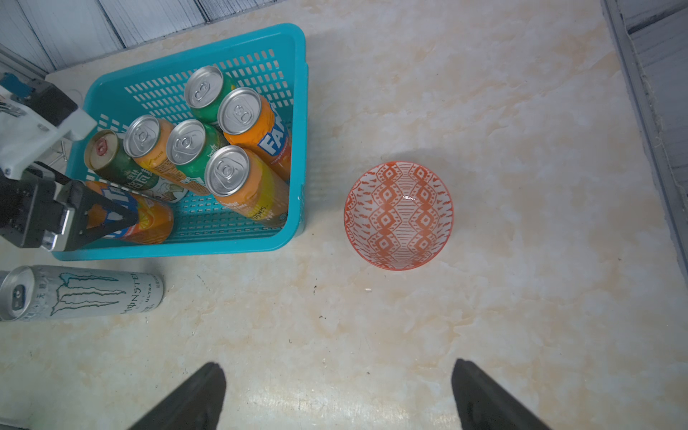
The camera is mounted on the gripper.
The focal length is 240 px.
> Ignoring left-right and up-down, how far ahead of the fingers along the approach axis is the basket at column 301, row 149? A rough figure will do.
0.19 meters forward.
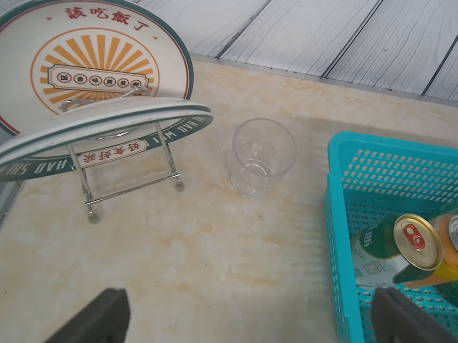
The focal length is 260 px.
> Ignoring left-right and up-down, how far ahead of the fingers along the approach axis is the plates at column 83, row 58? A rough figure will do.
0.21 meters forward.
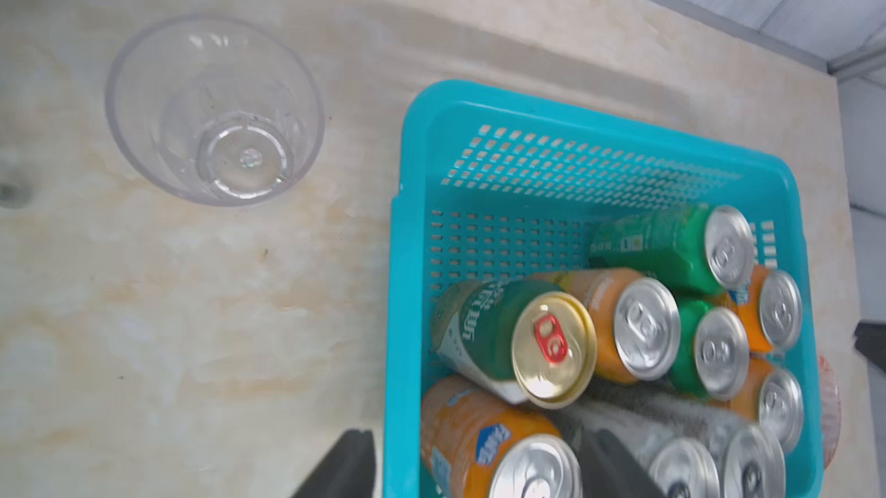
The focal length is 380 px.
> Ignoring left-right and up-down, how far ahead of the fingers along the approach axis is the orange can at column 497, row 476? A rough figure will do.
0.05 meters forward.
